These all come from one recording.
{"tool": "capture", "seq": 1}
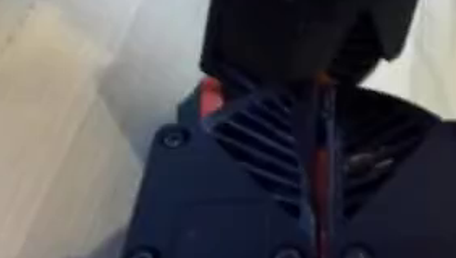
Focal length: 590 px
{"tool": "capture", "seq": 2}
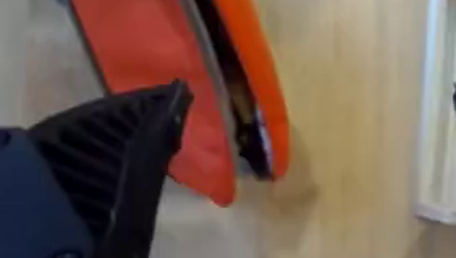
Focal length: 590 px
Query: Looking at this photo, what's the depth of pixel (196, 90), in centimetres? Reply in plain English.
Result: Somewhere near 29.9 centimetres.
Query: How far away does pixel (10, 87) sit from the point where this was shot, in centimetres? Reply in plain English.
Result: Its depth is about 34.5 centimetres.
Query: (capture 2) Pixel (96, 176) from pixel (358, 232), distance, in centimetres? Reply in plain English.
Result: The distance is about 31.3 centimetres.
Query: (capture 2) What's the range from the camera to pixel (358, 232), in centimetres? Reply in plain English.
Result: Looks like 42.6 centimetres.
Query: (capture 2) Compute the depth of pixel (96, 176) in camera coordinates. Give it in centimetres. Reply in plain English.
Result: Somewhere near 14.6 centimetres.
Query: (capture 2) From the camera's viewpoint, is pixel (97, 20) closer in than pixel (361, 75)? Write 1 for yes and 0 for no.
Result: 1
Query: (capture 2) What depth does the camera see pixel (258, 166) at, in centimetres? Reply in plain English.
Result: Close to 31.9 centimetres.
